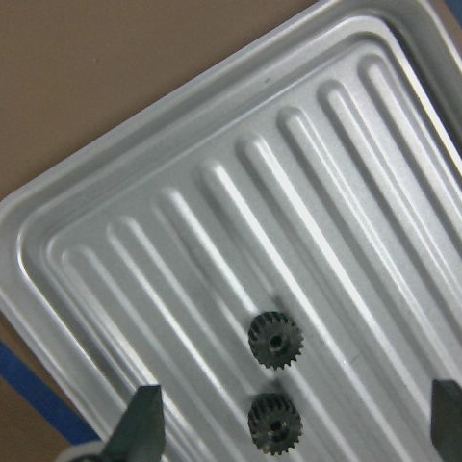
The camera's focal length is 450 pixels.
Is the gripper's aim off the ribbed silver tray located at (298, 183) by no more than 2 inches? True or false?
false
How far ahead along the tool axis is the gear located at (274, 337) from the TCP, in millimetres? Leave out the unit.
22
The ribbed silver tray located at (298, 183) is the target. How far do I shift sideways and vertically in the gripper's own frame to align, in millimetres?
right: 4; up: 74
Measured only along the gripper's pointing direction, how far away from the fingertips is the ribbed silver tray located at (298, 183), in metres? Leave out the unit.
0.03
